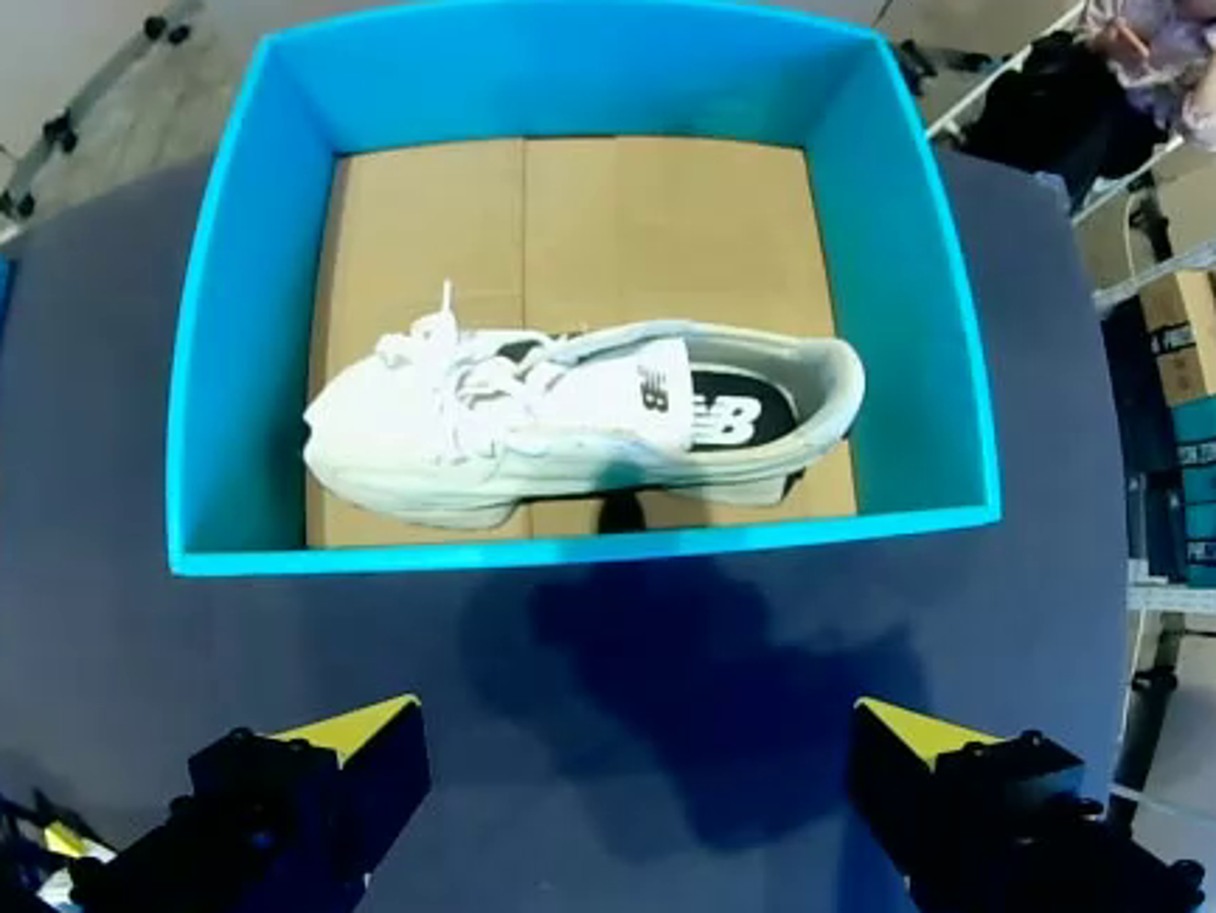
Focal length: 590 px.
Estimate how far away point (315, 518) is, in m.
0.329
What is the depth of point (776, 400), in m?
0.324
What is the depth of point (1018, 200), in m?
0.428
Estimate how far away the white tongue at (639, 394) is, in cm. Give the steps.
True span ≈ 6.3 cm
Edge pixels: (549, 394), (692, 394)
Apparent span = 692 - 549 = 143 px
Depth = focal length * true span / apparent span = 590 * 6.3 / 143 = 26.0 cm
